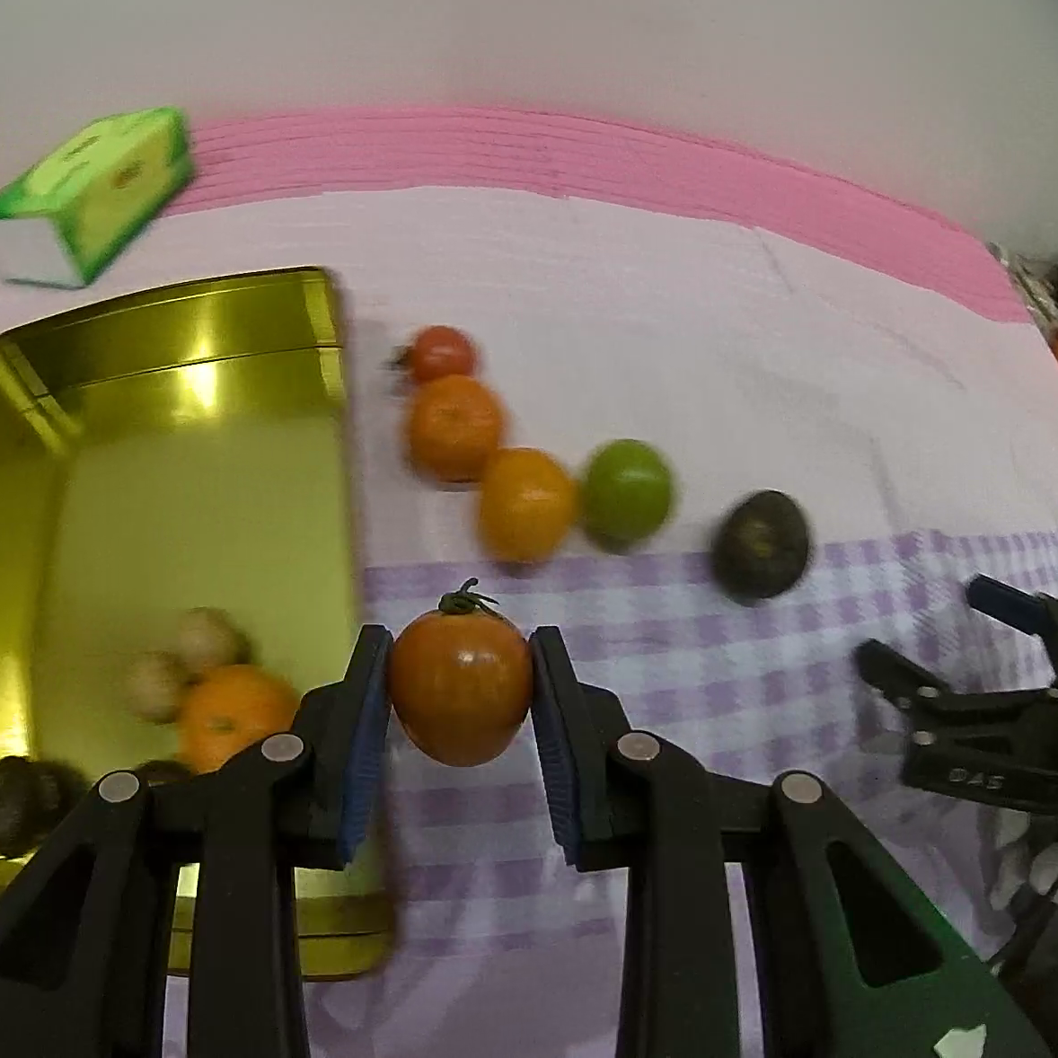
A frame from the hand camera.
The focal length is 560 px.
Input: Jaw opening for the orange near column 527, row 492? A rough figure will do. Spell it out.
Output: three centimetres
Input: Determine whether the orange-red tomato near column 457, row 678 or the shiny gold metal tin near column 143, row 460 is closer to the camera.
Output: the orange-red tomato
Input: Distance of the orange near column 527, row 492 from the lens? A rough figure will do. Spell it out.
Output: eighteen centimetres
